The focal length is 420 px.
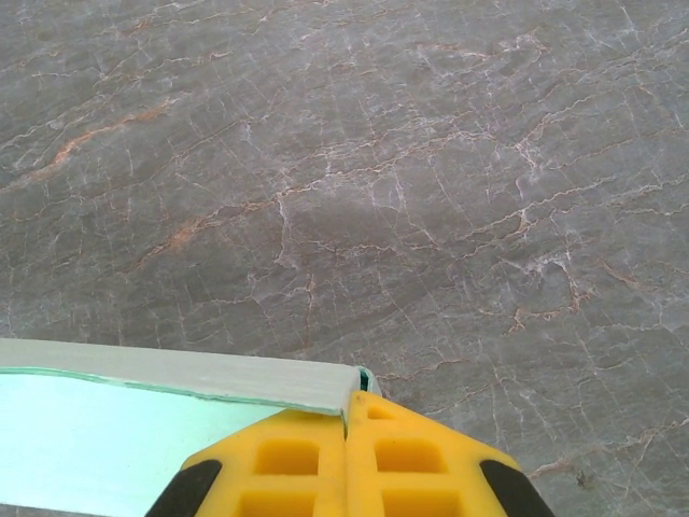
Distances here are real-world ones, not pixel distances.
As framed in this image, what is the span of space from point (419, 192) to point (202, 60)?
18.6 centimetres

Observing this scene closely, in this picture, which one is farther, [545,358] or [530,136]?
[530,136]

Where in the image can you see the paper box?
(98, 432)

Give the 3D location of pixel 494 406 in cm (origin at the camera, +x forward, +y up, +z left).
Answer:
(20.0, -7.2, -7.0)

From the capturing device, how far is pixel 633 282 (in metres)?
0.214

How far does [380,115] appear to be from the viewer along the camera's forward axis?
10.52 inches

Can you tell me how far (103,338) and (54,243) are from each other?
0.074 m

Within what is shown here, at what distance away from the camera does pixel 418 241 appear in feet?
0.767

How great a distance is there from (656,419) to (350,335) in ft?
0.481

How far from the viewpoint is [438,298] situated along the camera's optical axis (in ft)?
0.726

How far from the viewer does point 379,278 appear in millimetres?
228

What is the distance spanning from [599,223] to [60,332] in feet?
0.999

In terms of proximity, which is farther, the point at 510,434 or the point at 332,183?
the point at 332,183

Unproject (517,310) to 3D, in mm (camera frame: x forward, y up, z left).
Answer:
(215, -29, -86)

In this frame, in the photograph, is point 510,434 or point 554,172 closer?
point 510,434

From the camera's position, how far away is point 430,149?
0.255 meters

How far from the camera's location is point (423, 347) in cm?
21.3

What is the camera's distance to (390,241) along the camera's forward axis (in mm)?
235
